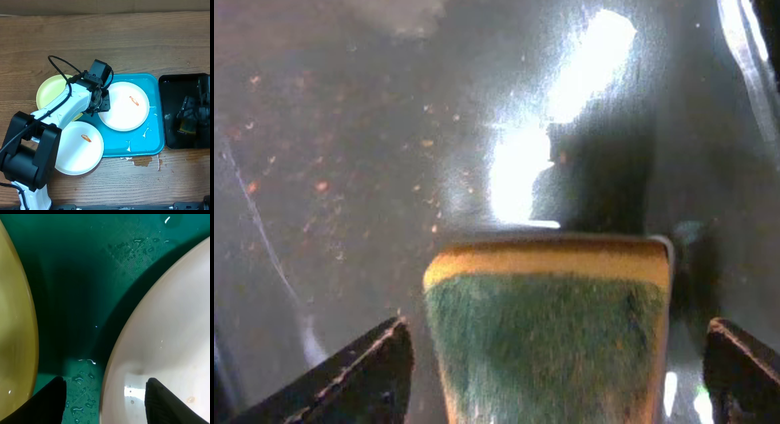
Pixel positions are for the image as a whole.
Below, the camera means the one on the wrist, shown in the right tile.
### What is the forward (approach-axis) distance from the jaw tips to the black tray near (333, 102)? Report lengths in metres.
The along-axis distance from the fingertips to the black tray near (333, 102) works out to 0.046 m.

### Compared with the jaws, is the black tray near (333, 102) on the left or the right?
The black tray near (333, 102) lies to the gripper's left.

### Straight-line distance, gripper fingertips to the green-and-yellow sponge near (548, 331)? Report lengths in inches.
Right now, the green-and-yellow sponge near (548, 331) is 0.1 in from the gripper tips.

